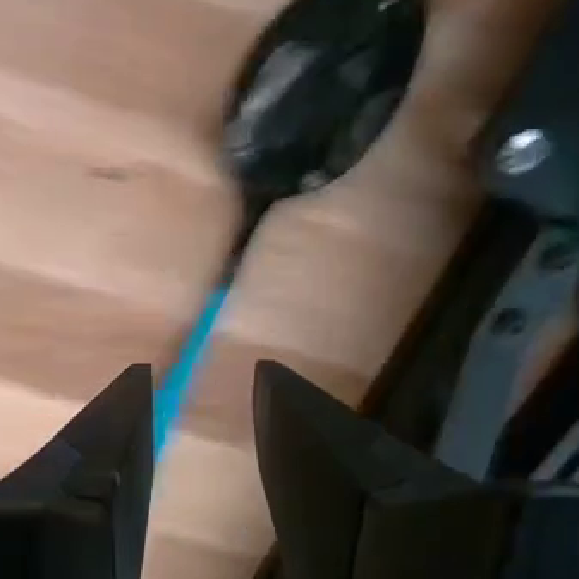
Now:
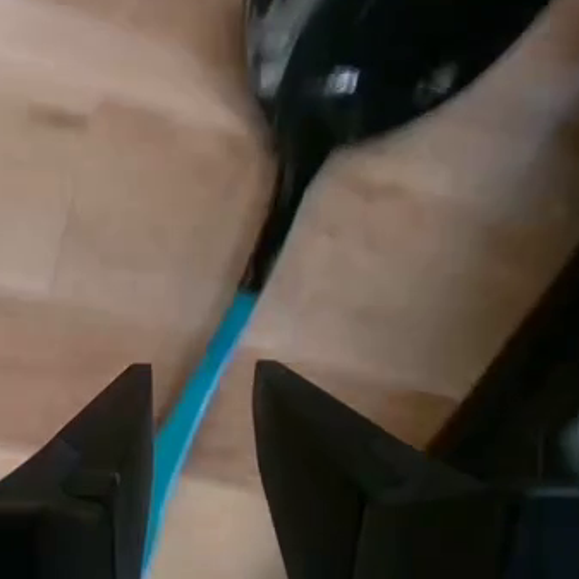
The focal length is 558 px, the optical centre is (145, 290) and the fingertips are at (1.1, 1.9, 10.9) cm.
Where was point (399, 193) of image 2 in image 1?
[319, 228]
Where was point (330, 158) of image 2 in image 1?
[274, 204]
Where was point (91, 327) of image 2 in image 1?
[116, 309]
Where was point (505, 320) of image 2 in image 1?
[400, 319]
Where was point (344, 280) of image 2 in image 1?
[284, 284]
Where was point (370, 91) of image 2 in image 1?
[307, 162]
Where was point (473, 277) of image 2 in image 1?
[374, 288]
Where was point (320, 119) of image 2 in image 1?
[275, 177]
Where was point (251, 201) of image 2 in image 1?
[224, 230]
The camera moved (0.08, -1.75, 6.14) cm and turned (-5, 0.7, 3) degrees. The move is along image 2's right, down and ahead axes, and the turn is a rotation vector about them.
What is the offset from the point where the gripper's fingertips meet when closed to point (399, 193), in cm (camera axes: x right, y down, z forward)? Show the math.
In image 1: (319, 228)
Lens distortion: small
With the camera's turn undone = (319, 228) rotated by (5, -0.7, -3) degrees = (309, 169)
Disparity in x = 309 − 399 = -90 px
Pixels from centre = 309 − 145 = 164 px
Depth = (focal length × move right − pixels from centre × move ahead) ÷ disparity = (558 × 0.08 − 164 × 6.14) ÷ (-90) = (44.64 − 1006.96) ÷ (-90) = -962.32 ÷ (-90) = 10.7 cm
Right of the camera = (x − centre x) × depth ÷ focal length = (399 − 145) × 10.7 ÷ 558 = 4.9 cm
Down from the camera = (y − centre y) × depth ÷ focal length = (193 − 290) × 10.7 ÷ 558 = -1.9 cm
From the fingertips = (right, down, depth) − fingertips = (4.9, -1.9, 10.7) − (1.1, 1.9, 10.9) = (3.8, -3.8, -0.2) cm
Between the fingers? no
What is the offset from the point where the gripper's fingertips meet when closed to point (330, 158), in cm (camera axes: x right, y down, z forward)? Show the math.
In image 1: (274, 204)
Lens distortion: small
With the camera's turn undone = (274, 204) rotated by (5, -0.7, -3) degrees = (263, 147)
Disparity in x = 263 − 330 = -67 px
Pixels from centre = 263 − 145 = 118 px
Depth = (focal length × move right − pixels from centre × move ahead) ÷ disparity = (558 × 0.08 − 118 × 6.14) ÷ (-67) = (44.64 − 724.52) ÷ (-67) = -679.88 ÷ (-67) = 10.1 cm
Right of the camera = (x − centre x) × depth ÷ focal length = (330 − 145) × 10.1 ÷ 558 = 3.3 cm
Down from the camera = (y − centre y) × depth ÷ focal length = (158 − 290) × 10.1 ÷ 558 = -2.4 cm
From the fingertips = (right, down, depth) − fingertips = (3.3, -2.4, 10.1) − (1.1, 1.9, 10.9) = (2.2, -4.3, -0.8) cm
Between the fingers? no
